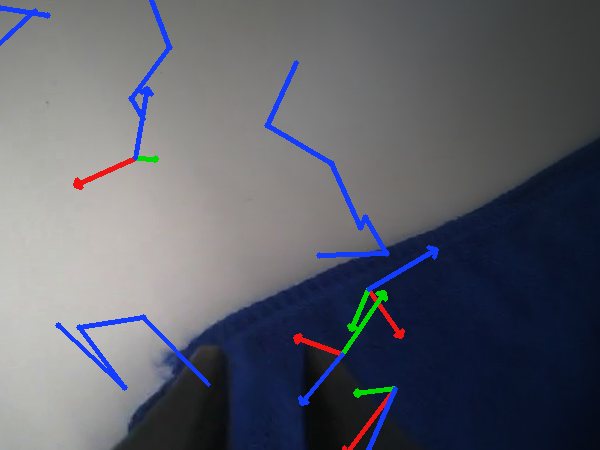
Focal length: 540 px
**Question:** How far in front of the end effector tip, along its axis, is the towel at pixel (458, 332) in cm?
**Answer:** 5.4 cm.

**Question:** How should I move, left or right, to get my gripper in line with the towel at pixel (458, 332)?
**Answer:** Right.

